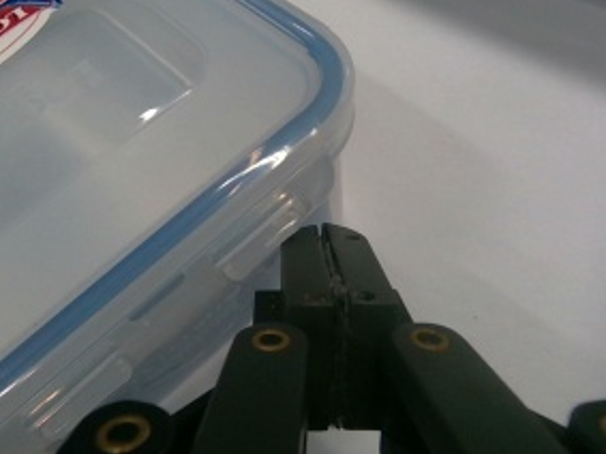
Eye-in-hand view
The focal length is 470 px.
- How far from the surface at (512, 219) is the surface at (448, 86) in inches? Roughly is fine. Answer in JSON.
- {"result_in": 2}
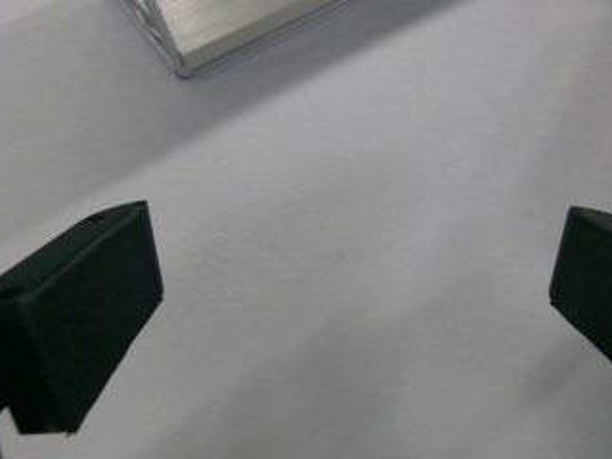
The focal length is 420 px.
- How far from the surface at (264, 188) is the surface at (331, 396) in inches? Roughly is fine. Answer in JSON.
- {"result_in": 3}
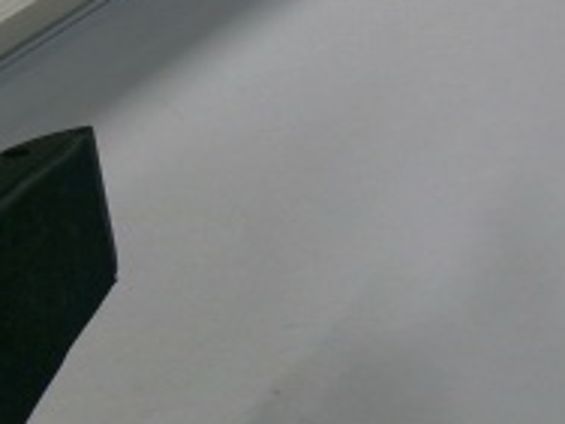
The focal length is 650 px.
- How far from the surface at (88, 365) is the surface at (274, 242) in inches? Roughly is fine. Answer in JSON.
- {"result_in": 2}
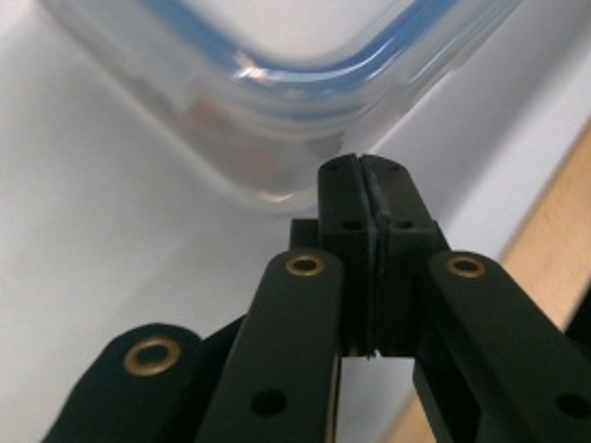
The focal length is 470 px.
- How far from the surface at (205, 284) is the surface at (585, 115) in inches? Roughly is fine. Answer in JSON.
- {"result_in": 5}
